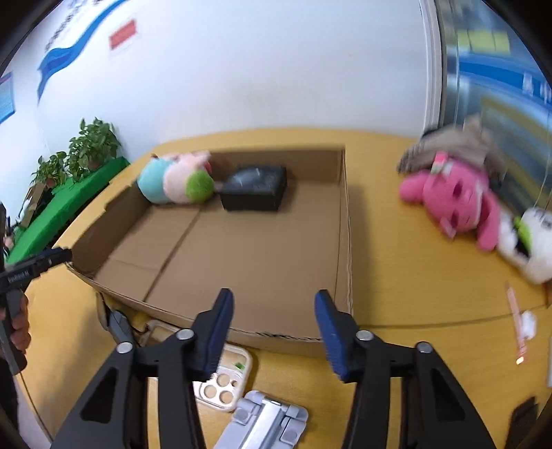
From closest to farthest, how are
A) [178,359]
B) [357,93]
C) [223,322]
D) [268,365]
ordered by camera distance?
[178,359] → [223,322] → [268,365] → [357,93]

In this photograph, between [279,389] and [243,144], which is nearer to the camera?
[279,389]

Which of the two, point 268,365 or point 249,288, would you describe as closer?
point 268,365

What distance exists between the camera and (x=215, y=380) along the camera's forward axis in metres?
0.182

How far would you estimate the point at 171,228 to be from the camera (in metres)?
0.371

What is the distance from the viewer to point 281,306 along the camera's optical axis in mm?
240

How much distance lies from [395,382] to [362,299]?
112 millimetres

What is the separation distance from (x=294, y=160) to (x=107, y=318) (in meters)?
0.417

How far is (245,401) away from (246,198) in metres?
0.298

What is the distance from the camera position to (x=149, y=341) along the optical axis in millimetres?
217

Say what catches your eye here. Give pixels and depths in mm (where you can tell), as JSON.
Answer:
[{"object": "phone case", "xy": [224, 380], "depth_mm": 183}, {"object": "tabletop", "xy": [396, 258], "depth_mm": 270}, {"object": "box", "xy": [346, 221]}]

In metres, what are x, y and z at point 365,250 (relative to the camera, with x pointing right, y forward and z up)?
(0.134, 0.290, -0.019)

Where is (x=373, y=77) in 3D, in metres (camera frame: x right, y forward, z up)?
(0.376, 0.558, 0.602)

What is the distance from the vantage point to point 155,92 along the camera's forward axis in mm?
739

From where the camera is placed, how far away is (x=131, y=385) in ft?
0.149

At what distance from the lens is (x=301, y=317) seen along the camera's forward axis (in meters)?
0.226

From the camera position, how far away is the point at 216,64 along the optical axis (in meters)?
0.632

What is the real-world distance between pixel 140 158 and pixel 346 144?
0.930 meters
